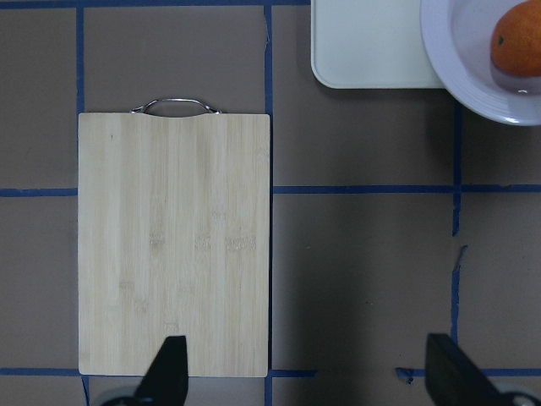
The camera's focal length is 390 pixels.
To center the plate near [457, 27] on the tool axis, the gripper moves 201 millimetres right and 229 millimetres up.
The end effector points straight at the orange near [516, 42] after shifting 242 millimetres right and 198 millimetres up.
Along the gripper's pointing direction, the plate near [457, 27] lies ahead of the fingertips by 327 millimetres.
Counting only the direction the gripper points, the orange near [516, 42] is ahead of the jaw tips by 277 millimetres.
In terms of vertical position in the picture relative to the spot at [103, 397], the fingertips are further up.
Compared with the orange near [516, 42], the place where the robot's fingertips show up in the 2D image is lower.
